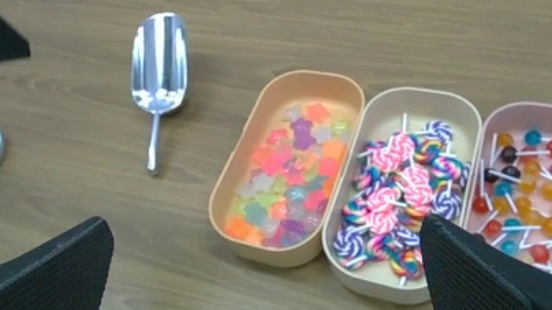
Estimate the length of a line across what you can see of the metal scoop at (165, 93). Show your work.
Real size ≈ 5.6 cm
Edge pixels: (131, 93), (185, 93)
Size in pixels = 185 - 131 = 54 px
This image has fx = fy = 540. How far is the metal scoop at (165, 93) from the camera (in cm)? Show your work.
Distance from the camera = focal length * real size / size in pixels = 540 * 5.6 / 54 = 56.0 cm
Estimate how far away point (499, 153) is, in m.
0.467
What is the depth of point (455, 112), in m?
0.480
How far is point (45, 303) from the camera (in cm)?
10.9
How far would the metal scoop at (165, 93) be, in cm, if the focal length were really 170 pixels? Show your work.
Distance from the camera = focal length * real size / size in pixels = 170 * 5.6 / 54 = 17.6 cm
